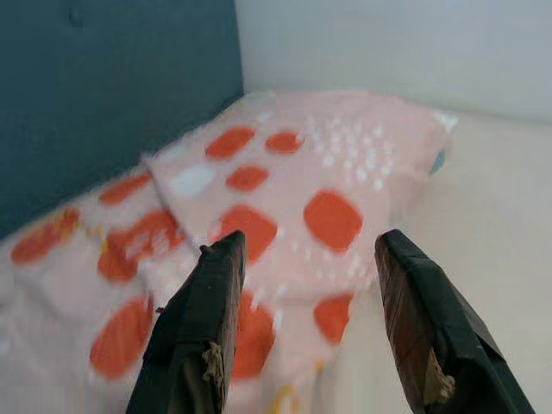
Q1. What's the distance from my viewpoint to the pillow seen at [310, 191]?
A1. about 34.0 centimeters

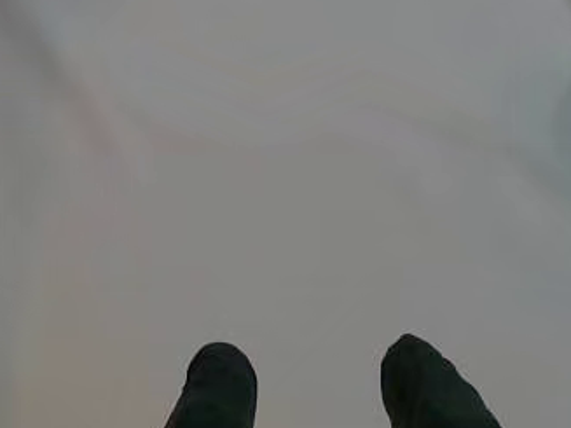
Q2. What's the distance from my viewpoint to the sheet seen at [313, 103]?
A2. about 32.0 centimeters

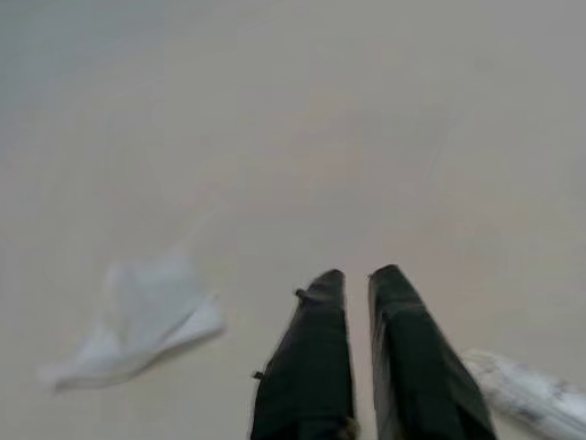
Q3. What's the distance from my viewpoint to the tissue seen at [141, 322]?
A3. about 24.2 centimeters

